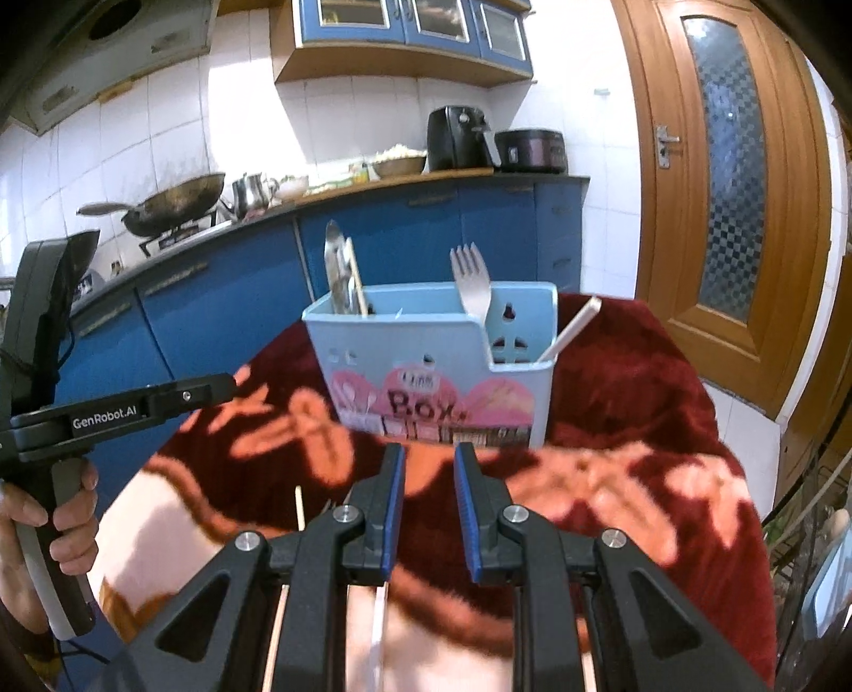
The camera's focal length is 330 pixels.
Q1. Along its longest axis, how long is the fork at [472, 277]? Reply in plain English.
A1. From one end to the other, the fork at [472, 277] is roughly 5.9 centimetres.

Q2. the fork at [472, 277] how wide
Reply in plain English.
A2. From the image, the width of the fork at [472, 277] is estimated at 2.6 centimetres.

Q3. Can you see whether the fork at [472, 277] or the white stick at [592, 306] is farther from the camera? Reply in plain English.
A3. In this photo, of the fork at [472, 277] and the white stick at [592, 306], the more distant one is the fork.

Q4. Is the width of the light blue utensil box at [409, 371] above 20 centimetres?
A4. no

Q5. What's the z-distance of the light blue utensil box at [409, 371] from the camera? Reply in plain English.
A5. From the lens, the light blue utensil box at [409, 371] is about 23.0 centimetres away.

